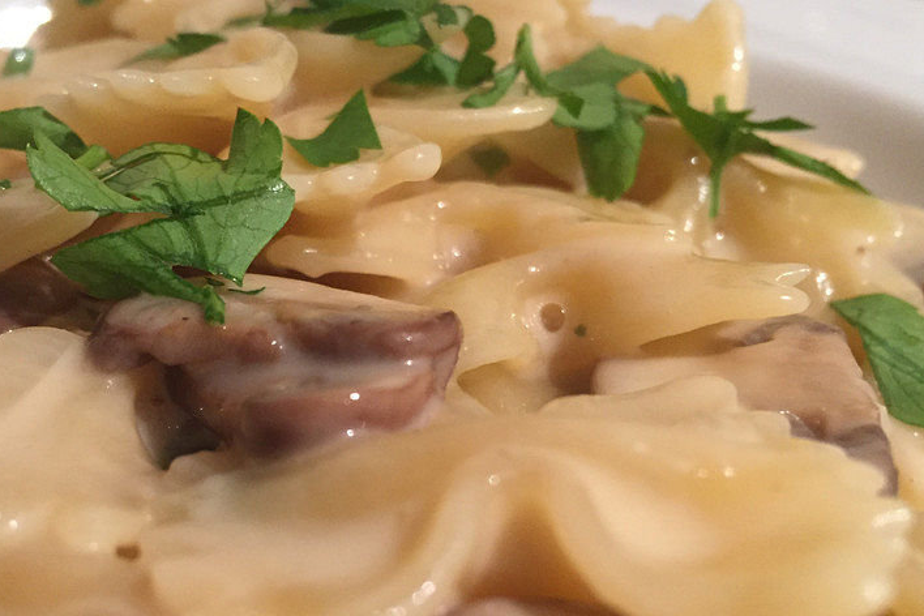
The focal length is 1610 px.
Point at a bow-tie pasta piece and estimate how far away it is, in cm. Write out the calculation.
Position in the image: (486, 491)
Edge pixels: (152, 569), (898, 507)
Size in pixels = √((898 − 152)² + (569 − 507)²) = 749 px
Actual size ≈ 4.5 cm
Depth = focal length × actual size / size in pixels = 1610 × 4.5 / 749 = 9.7 cm
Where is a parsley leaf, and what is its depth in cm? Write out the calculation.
Position in the image: (189, 204)
Edge pixels: (54, 256), (294, 196)
Size in pixels = √((294 − 54)² + (256 − 196)²) = 247 px
Actual size ≈ 1.7 cm
Depth = focal length × actual size / size in pixels = 1610 × 1.7 / 247 = 11.1 cm
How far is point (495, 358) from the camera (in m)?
0.117
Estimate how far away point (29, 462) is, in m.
0.104
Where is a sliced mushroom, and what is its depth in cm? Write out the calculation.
Position in the image: (290, 363)
Edge pixels: (92, 350), (452, 371)
Size in pixels = √((452 − 92)² + (371 − 350)²) = 361 px
Actual size ≈ 2.4 cm
Depth = focal length × actual size / size in pixels = 1610 × 2.4 / 361 = 10.7 cm
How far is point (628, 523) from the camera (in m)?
0.098
